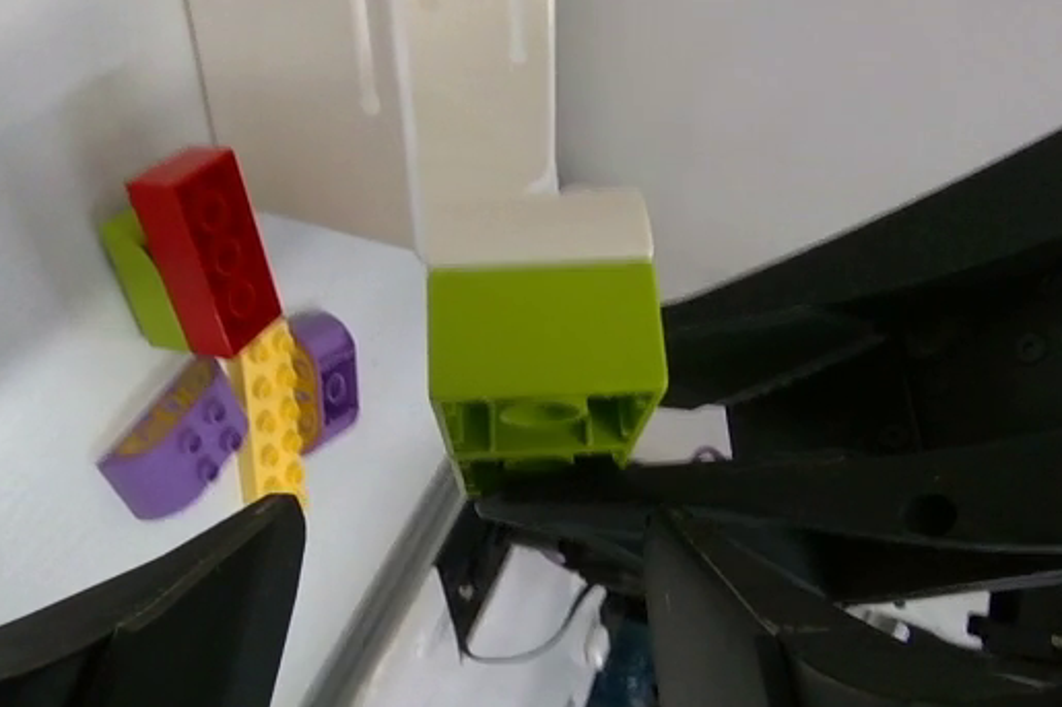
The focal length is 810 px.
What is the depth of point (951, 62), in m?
0.566
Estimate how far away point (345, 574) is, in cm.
45.7
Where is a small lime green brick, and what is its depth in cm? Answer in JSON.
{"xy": [547, 353], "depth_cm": 11.0}
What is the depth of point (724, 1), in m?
0.592
